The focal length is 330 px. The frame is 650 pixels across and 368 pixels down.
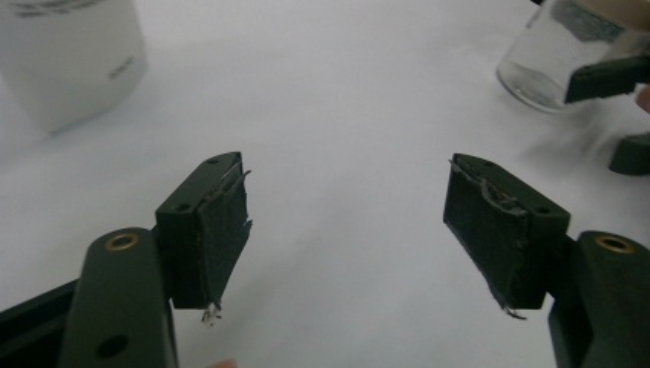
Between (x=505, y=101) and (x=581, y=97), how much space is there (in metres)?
0.057

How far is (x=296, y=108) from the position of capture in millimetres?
215

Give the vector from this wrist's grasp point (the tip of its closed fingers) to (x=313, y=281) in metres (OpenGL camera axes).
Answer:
(-0.010, -0.048, -0.040)

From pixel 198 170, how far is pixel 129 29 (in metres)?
0.133

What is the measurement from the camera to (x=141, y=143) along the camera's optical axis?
17.2cm

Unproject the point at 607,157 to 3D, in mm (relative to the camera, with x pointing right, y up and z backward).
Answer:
(224, 21, -261)

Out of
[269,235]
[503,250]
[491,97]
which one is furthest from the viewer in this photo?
[491,97]

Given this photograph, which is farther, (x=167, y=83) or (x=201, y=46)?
(x=201, y=46)

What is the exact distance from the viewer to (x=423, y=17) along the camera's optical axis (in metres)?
0.341

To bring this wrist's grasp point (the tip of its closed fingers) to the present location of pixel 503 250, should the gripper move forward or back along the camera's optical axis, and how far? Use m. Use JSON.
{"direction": "back", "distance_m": 0.028}

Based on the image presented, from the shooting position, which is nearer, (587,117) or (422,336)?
(422,336)

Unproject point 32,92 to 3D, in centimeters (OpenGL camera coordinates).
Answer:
(-13.1, 4.1, -14.8)

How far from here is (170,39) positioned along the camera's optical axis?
22.9 centimetres

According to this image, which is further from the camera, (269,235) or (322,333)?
(269,235)

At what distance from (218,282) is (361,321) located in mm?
80

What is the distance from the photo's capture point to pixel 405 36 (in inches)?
12.12

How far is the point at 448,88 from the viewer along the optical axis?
0.270 metres

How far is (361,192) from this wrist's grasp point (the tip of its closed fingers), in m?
0.079

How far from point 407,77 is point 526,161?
0.109m

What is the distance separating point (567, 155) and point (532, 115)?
1.73 inches

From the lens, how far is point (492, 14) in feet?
1.273

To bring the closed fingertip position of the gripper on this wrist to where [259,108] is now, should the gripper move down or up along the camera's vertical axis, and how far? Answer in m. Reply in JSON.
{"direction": "up", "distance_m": 0.043}

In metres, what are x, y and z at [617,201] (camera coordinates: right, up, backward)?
(0.204, -0.012, -0.231)

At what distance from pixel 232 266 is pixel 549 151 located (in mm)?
254

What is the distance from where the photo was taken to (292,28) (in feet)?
0.895

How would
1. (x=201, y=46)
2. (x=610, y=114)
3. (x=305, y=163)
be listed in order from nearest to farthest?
1. (x=305, y=163)
2. (x=201, y=46)
3. (x=610, y=114)

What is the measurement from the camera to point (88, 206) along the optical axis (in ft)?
0.478
